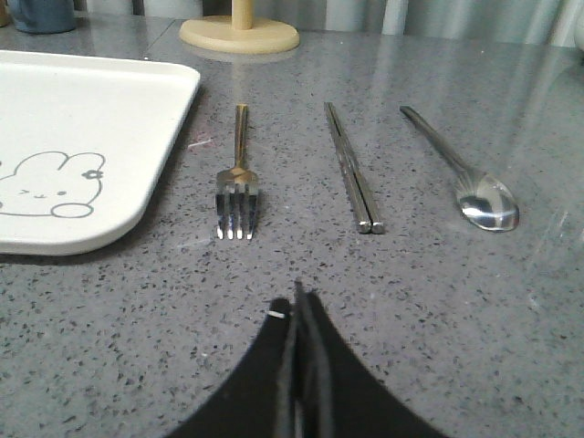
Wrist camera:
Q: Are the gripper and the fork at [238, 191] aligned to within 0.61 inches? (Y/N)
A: N
